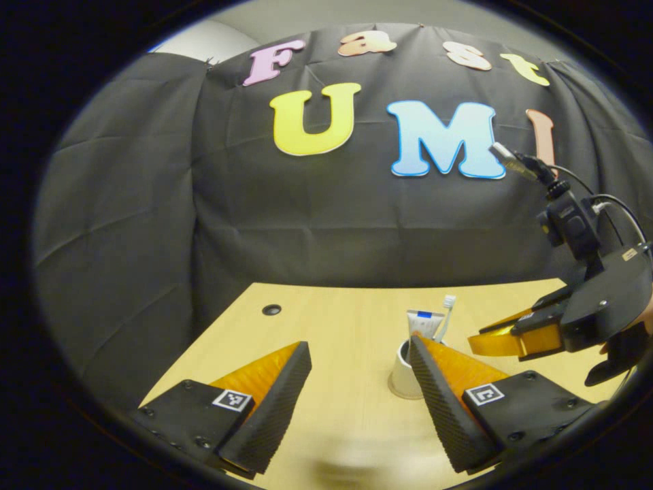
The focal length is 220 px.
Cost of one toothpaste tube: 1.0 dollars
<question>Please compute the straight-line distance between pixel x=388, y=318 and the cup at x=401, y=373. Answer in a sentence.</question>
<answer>The actual distance between pixel x=388, y=318 and the cup at x=401, y=373 is close to 9.9 inches.</answer>
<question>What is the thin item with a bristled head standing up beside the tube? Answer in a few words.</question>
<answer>A toothbrush.</answer>
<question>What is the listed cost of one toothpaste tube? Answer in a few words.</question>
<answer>1.0 dollars</answer>
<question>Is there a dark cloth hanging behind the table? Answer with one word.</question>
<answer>Yes</answer>
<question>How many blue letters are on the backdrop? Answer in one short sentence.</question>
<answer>There is one blue letter on the backdrop.</answer>
